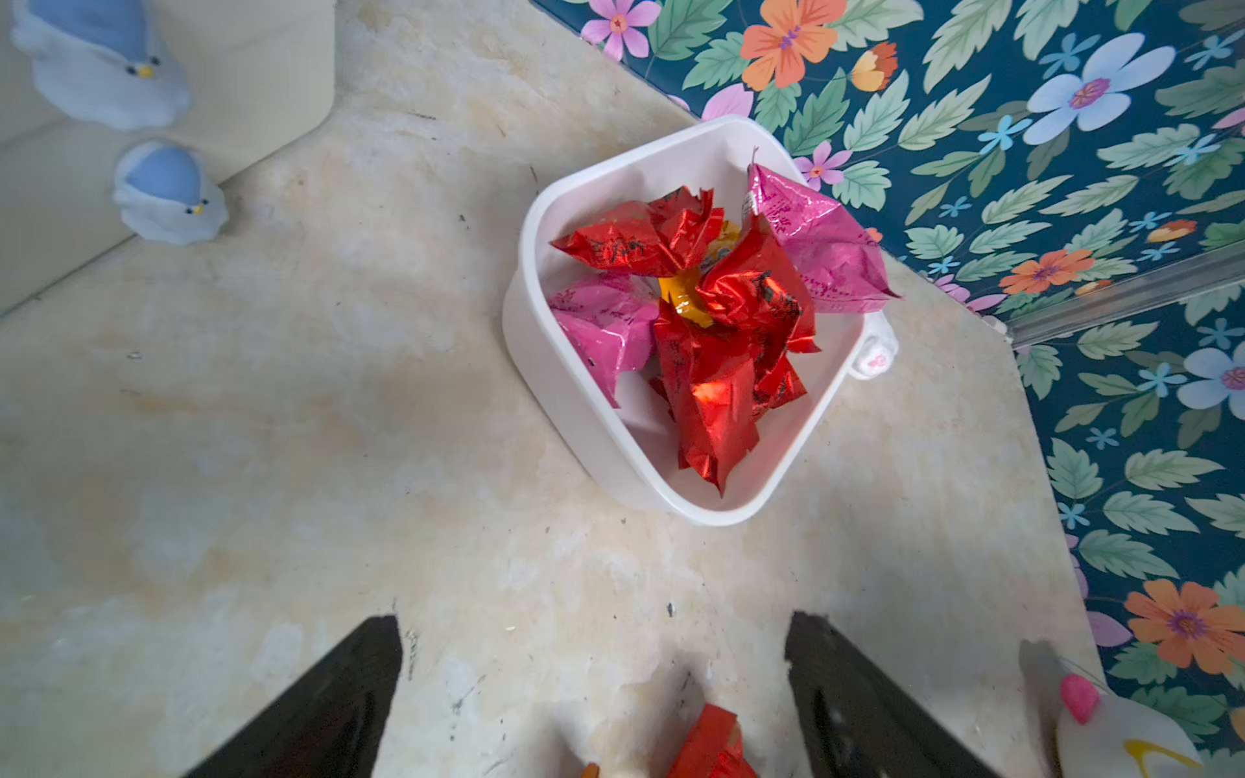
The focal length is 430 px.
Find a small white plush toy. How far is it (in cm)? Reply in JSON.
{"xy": [166, 196], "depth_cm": 14.2}
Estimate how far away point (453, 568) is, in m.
0.188
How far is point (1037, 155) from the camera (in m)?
0.426
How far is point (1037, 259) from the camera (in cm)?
54.9
